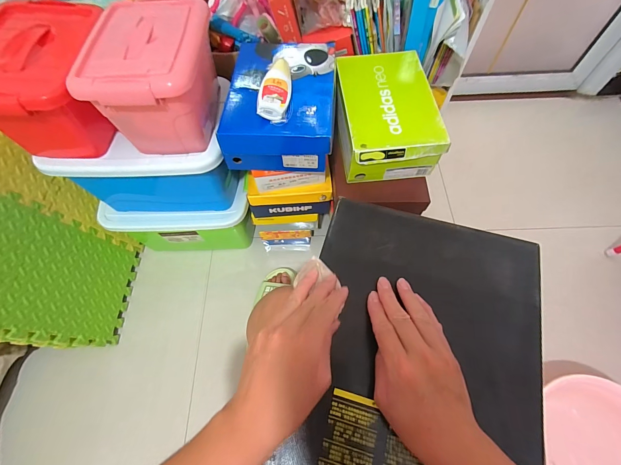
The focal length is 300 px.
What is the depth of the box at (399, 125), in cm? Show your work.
Edge pixels: (390, 52), (390, 180)
Physical size ~ 29.0 cm
Size in the image = 180 - 52 = 128 px
Distance = focal length * physical size / size in the image = 300 * 29.0 / 128 = 68.0 cm
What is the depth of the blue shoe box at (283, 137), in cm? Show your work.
Edge pixels: (273, 44), (273, 171)
Physical size ~ 26.3 cm
Size in the image = 171 - 44 = 127 px
Distance = focal length * physical size / size in the image = 300 * 26.3 / 127 = 62.1 cm
